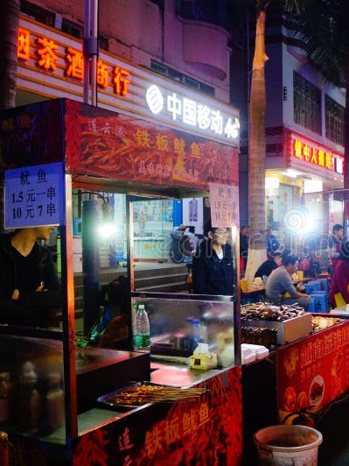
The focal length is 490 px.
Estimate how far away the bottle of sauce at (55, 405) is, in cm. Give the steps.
Endpoints: (53, 372), (55, 431)
Actual size ≈ 39.3 cm
Apparent size = sqrt((55 - 53)^2 + (431 - 372)^2) = 59 px
Distance = focal length * actual size / apparent size = 490 * 39.3 / 59 = 326.4 cm
